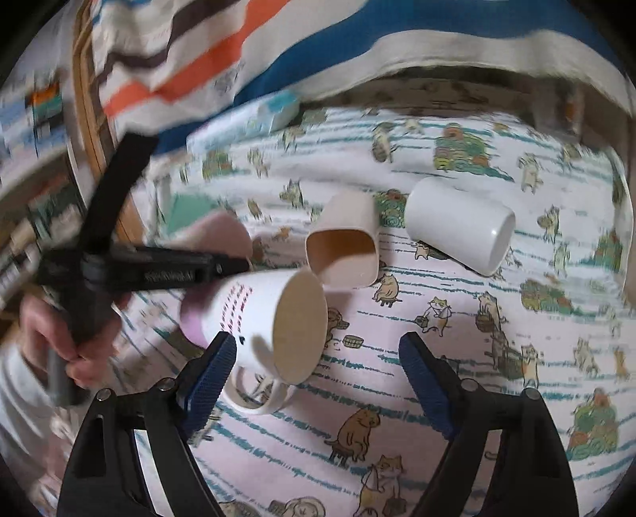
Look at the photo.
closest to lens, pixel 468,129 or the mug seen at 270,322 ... the mug seen at 270,322
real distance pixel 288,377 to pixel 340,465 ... 6.8 cm
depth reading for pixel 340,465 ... 11.3 cm
